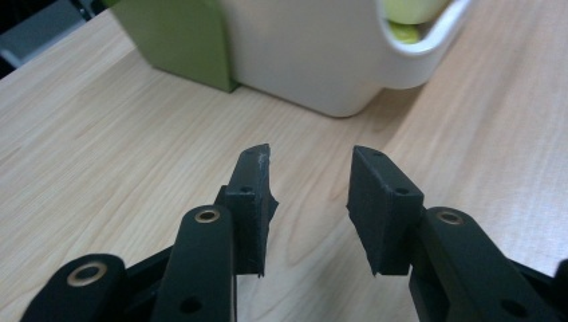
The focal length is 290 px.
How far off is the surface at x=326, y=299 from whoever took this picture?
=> Approx. 0.124 m
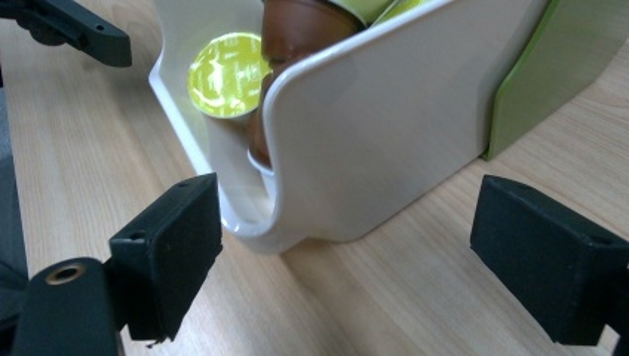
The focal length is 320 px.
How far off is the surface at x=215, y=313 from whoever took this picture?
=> Approx. 0.151 m
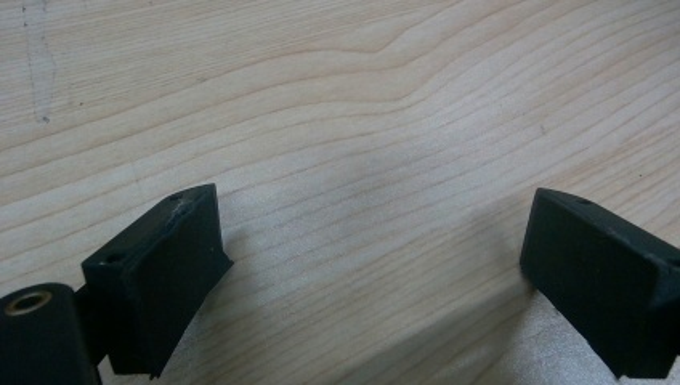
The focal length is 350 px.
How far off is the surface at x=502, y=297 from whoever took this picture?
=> Approx. 0.095 m
